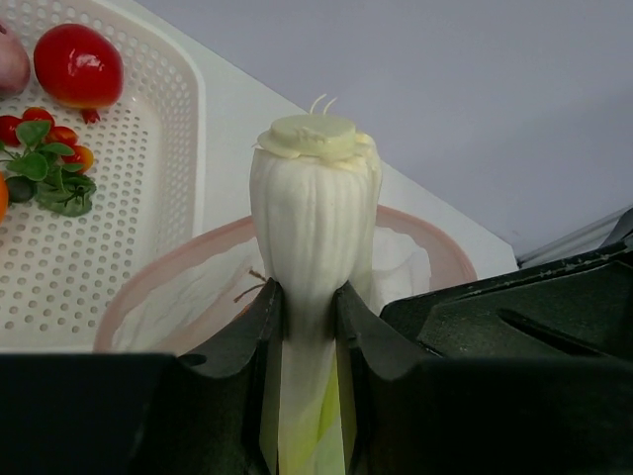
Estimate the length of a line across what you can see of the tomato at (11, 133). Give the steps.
Physical size ~ 2.6 cm
Edge pixels: (11, 116), (11, 145)
Size in pixels = 145 - 116 = 29 px
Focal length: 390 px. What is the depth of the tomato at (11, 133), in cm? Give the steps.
Distance = focal length * physical size / size in pixels = 390 * 2.6 / 29 = 35.0 cm
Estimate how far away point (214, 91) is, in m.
0.546
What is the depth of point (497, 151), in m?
0.692
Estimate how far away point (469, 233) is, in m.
0.802
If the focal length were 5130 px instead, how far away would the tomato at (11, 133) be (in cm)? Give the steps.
Distance = focal length * physical size / size in pixels = 5130 * 2.6 / 29 = 459.9 cm
